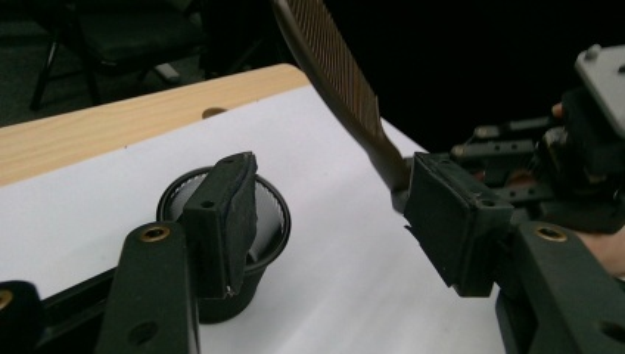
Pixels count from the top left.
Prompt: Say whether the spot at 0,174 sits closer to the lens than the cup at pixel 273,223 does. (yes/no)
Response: No.

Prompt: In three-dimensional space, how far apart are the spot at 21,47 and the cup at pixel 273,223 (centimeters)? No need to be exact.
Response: My estimate is 170 cm.

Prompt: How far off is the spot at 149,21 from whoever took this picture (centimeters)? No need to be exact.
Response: Roughly 98 cm.

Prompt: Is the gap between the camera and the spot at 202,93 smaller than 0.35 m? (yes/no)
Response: No.

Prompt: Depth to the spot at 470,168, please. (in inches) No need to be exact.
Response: It's about 9 in away.

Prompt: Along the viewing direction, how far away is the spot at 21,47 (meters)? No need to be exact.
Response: About 1.33 m.

